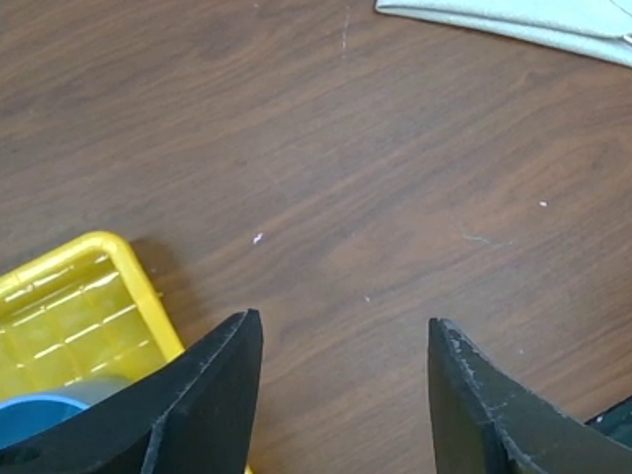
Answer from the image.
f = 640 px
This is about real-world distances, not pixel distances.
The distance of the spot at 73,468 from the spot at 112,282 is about 39 cm.
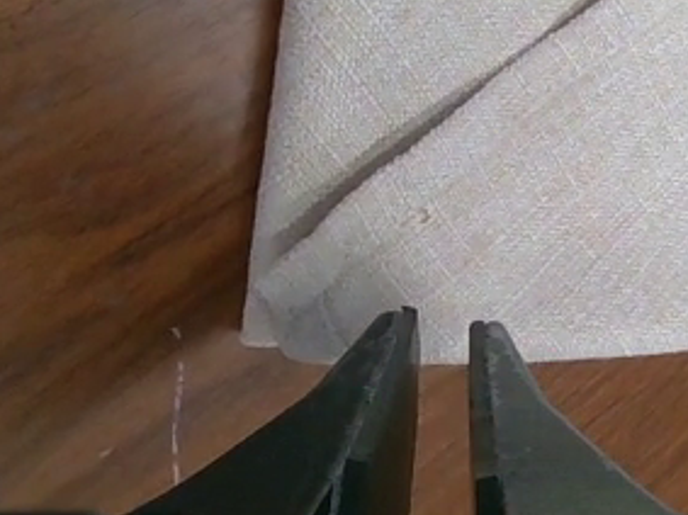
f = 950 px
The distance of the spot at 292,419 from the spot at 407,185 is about 8 cm.
